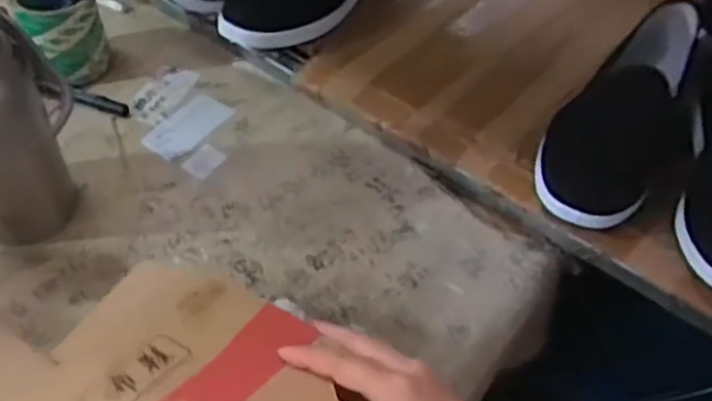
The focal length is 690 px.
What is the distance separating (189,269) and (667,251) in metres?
0.407

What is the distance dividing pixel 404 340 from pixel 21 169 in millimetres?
361

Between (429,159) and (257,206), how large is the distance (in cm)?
18.0

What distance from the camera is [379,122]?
29.12 inches

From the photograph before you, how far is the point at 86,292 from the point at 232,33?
0.341m

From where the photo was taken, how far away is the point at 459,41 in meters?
0.813

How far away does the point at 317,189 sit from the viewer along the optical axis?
27.19 inches

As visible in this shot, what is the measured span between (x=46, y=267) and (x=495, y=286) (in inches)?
16.17

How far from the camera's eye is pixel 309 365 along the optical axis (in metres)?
0.418

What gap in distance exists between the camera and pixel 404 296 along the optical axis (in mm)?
627

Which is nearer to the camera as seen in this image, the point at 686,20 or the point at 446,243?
the point at 446,243

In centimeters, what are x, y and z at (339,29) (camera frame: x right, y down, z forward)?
(-2.5, -20.0, 85.8)

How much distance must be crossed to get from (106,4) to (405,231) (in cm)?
50.7

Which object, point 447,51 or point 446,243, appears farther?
point 447,51

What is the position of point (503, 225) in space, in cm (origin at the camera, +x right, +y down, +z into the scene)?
(13.7, 2.7, 69.4)

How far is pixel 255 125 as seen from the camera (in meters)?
0.749

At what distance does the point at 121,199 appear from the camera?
655 mm

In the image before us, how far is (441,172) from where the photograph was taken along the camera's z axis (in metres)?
0.720

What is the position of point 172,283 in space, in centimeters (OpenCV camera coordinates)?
(-13.8, 6.2, 50.0)

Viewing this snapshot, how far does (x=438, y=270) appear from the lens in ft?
2.147
